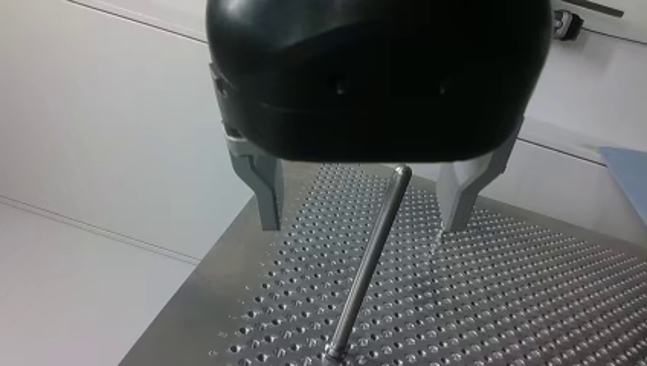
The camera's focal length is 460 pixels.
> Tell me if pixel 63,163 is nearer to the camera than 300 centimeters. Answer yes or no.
yes
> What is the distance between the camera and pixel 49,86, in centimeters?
approx. 131.3 centimeters
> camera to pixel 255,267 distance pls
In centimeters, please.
approx. 42.3 centimeters
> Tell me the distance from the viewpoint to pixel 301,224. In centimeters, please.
approx. 51.9 centimeters
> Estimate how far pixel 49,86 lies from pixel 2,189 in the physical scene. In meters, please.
approx. 0.415 meters
